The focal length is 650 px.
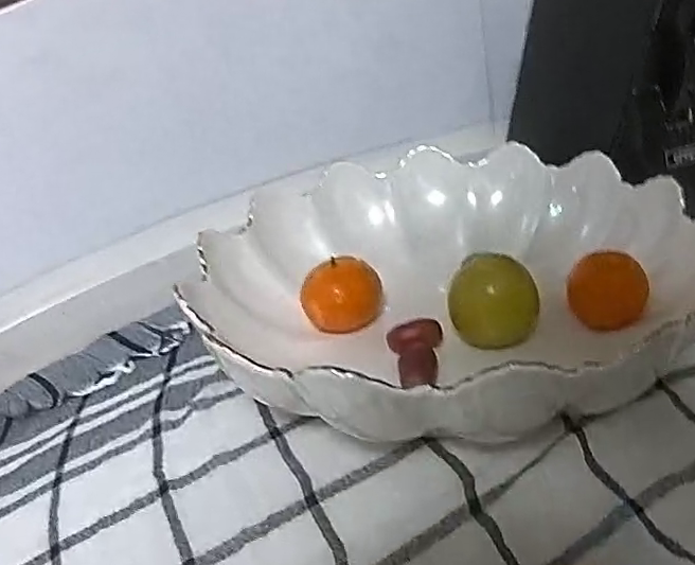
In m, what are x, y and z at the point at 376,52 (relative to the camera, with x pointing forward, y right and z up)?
(0.478, 0.018, 0.178)

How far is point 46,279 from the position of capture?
42.1cm

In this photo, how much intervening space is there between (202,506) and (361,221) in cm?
22.6

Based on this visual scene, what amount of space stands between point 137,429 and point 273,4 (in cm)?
29.6

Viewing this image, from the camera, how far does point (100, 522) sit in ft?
0.91

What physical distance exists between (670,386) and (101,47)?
0.39 metres

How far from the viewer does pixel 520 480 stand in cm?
25.1

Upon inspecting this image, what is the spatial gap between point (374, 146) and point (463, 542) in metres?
0.35

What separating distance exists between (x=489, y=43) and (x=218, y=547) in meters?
0.45

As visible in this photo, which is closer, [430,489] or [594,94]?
[430,489]

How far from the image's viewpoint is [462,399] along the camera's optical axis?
21.9 centimetres

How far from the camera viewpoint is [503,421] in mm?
234

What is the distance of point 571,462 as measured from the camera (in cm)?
25.5

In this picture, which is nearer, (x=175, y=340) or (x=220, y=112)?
(x=175, y=340)

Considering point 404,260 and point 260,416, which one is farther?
point 404,260

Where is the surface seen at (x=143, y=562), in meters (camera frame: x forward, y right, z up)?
(0.249, -0.090, -0.114)

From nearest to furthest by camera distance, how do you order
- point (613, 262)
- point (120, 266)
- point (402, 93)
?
point (613, 262)
point (120, 266)
point (402, 93)

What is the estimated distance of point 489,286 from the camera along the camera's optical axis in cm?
31.5

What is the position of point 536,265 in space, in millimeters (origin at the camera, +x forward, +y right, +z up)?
(397, 117, 13)

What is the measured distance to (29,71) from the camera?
1.217 ft

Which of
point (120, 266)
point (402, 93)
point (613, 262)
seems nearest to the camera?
point (613, 262)

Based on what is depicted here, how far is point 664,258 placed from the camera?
1.084ft

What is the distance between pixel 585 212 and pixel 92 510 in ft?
1.09
